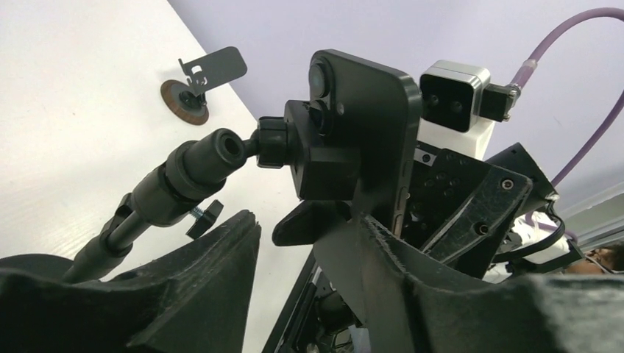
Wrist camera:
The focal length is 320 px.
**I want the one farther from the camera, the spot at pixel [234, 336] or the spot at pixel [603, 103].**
the spot at pixel [603, 103]

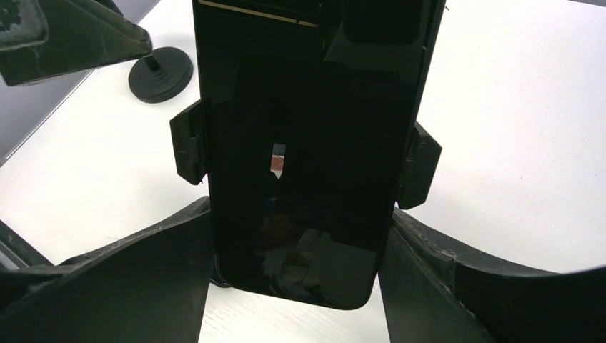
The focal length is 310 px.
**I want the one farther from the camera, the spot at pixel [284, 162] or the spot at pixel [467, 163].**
the spot at pixel [467, 163]

